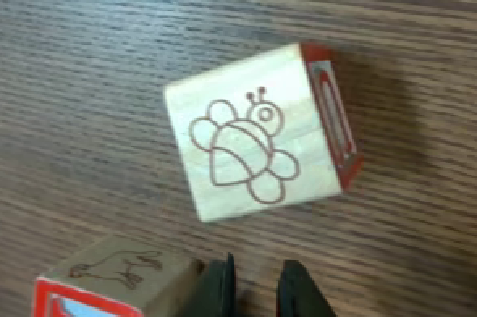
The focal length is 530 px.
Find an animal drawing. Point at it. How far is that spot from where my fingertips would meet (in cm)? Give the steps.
Where the fingertips would meet: pixel (254, 285), depth ≈ 9.5 cm
Animal drawing: pixel (115, 269), depth ≈ 12.9 cm
Ahead = object depth − fingertip depth = 12.9 − 9.5 = 3.4 cm
Right of the fingertips ≈ -3.4 cm
Down from the fingertips ≈ 0.9 cm
Distance = √(ahead² + right² + down²) = √(3.4² + (-3.4)² + 0.9²) = 4.9 cm
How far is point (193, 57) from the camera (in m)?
0.14
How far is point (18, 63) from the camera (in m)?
0.15
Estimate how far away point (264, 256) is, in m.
0.14
